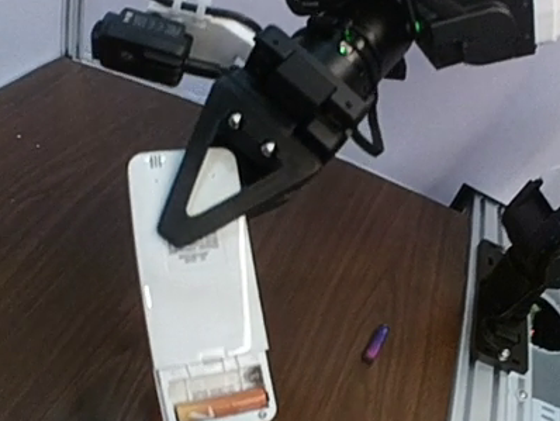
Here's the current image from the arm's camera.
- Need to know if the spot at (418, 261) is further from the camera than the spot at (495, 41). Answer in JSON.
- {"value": true}
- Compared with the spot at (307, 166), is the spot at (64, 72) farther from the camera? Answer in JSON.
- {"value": true}
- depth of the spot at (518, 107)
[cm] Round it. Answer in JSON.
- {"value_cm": 59}
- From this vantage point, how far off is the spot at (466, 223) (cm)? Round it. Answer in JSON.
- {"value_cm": 62}
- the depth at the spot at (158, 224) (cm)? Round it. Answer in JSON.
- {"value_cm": 21}
